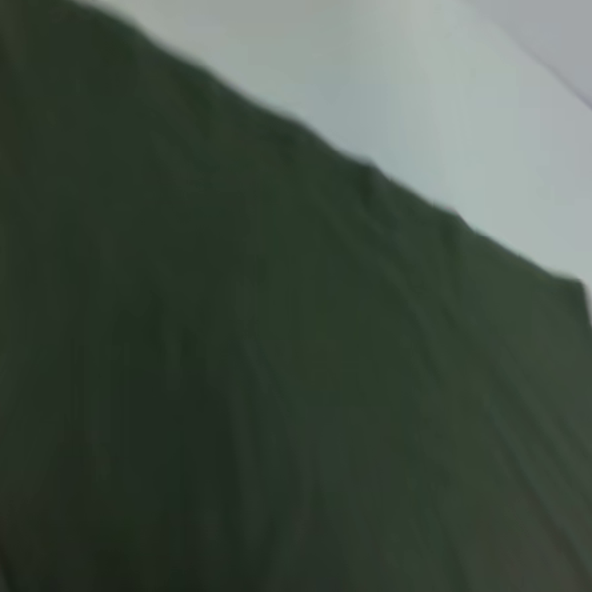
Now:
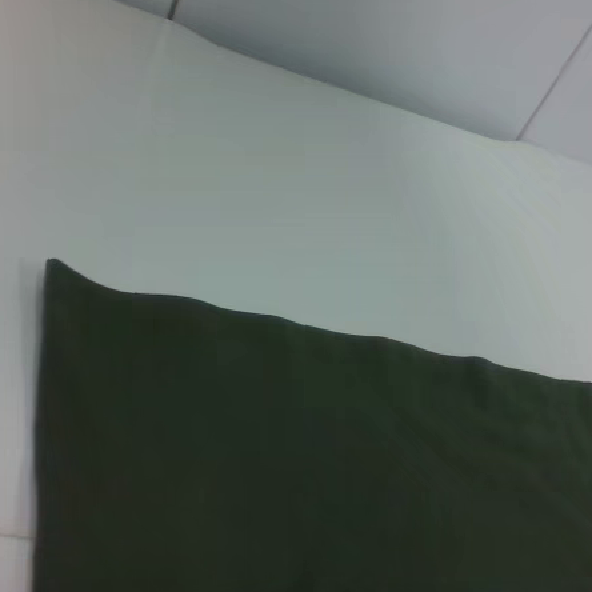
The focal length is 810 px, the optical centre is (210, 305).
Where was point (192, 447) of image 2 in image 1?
[111, 167]
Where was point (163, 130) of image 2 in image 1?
out of view
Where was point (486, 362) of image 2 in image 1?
[377, 170]
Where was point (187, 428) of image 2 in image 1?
[108, 149]
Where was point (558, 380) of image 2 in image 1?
[431, 204]
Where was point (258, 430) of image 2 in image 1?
[173, 170]
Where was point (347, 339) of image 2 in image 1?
[265, 114]
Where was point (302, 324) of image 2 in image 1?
[226, 88]
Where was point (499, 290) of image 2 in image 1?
[400, 114]
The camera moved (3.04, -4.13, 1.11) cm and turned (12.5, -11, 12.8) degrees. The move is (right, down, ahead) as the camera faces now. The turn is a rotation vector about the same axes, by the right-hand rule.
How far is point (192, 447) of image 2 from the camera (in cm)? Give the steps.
Match in image 1: (111, 167)
Lens distortion: small
Without the rotation = (111, 167) rotated by (-12.5, 11, -12.8) degrees = (259, 352)
Parallax in y = 352 - 447 = -95 px
Pixels from centre = 352 - 305 = 47 px
Depth = (focal length × move down - pixels from centre × move ahead) / parallax = (810 × (-4.13) - 47 × 1.11) / (-95) = (-3345.3 - 52.17) / (-95) = -3397.47 / (-95) = 35.8 cm
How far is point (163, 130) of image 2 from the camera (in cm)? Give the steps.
Match in image 1: out of view, so can't triangulate
Depth by eye ≈ 59.0 cm
